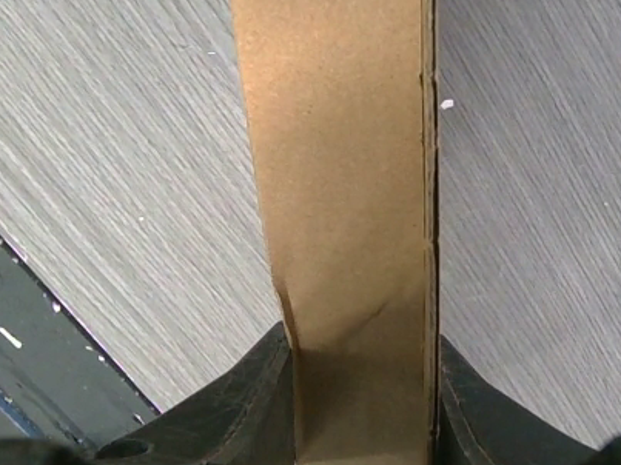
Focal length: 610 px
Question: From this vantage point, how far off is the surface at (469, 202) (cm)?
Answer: 24.3 centimetres

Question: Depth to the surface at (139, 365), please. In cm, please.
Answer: 28.9 centimetres

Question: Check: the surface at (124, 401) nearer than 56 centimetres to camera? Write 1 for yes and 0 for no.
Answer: 1

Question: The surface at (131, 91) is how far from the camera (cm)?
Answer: 24.6 centimetres

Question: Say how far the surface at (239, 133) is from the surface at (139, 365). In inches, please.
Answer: 4.8 inches

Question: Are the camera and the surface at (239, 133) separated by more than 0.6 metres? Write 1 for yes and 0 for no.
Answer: 0

